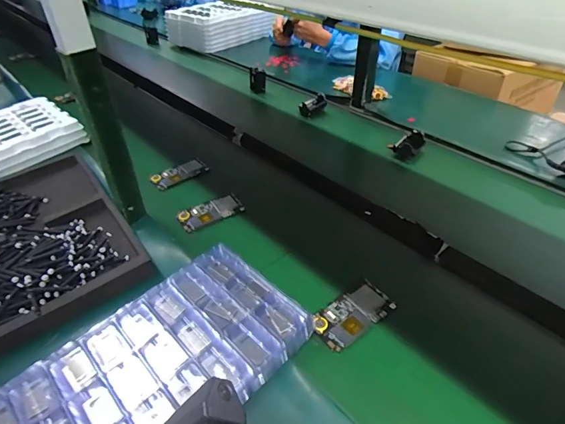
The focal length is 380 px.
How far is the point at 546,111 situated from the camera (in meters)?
1.384

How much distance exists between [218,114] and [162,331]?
0.840 m

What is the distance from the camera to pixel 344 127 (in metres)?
1.065

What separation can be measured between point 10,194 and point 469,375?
0.904 meters

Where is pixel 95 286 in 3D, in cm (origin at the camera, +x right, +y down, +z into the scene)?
(-28.0, 11.1, 56.6)

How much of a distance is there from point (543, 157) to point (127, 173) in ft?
2.852

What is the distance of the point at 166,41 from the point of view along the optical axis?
1520 millimetres

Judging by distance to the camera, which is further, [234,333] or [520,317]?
[520,317]

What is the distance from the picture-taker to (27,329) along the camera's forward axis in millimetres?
523

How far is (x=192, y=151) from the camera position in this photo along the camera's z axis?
116.9cm

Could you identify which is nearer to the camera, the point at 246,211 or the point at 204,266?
the point at 204,266

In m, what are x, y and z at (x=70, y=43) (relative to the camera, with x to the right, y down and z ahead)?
(-0.275, -0.219, 0.490)

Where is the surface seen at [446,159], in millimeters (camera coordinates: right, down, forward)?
(371, -118, 877)

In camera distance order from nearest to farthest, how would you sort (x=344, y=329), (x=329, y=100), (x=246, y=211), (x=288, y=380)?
(x=288, y=380)
(x=344, y=329)
(x=246, y=211)
(x=329, y=100)

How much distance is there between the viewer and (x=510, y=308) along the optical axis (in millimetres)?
603

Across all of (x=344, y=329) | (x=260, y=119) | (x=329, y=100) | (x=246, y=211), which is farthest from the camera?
(x=260, y=119)

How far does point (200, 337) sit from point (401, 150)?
62.0cm

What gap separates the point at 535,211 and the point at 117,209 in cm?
80.1

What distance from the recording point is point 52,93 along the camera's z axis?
1298 mm

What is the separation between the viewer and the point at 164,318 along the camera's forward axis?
526mm

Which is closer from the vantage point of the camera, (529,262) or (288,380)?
(288,380)

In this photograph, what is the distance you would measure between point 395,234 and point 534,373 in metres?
0.286

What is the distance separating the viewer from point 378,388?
47.2 cm
